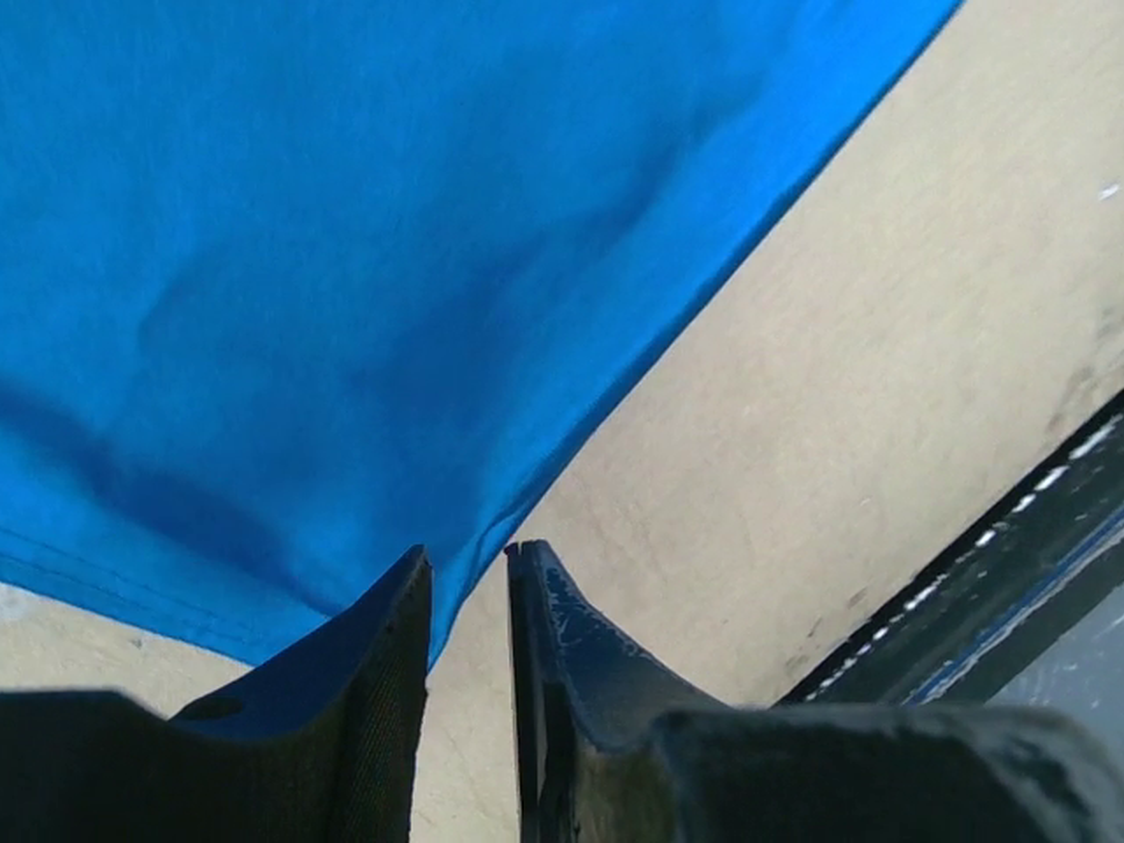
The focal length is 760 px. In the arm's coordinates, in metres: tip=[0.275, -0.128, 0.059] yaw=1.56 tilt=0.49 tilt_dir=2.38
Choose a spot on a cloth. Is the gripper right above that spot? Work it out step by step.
Cloth: pixel (237, 271)
Going straight down, the gripper lands at: (424, 449)
Gap right in the picture ≈ -0.037 m
Gap up in the picture ≈ 0.050 m
Picture right, in the arm's axes = (cos(yaw), sin(yaw)) = (cos(1.56), sin(1.56)) = (0.011, 1.000)
Picture up, in the arm's axes = (-sin(yaw), cos(yaw)) = (-1.000, 0.011)
Move = gap right × picture right + gap up × picture up = -0.037 × (0.011, 1.000) + 0.050 × (-1.000, 0.011) = (-0.050, -0.036) m
Goal = tip + move = (0.275, -0.128) + (-0.050, -0.036) = (0.225, -0.164) m
Distance to move = √((-0.050)² + (-0.036)²) = 0.062 m
Lined up (within 0.02 m)? 0.062 ≥ 0.02, so no
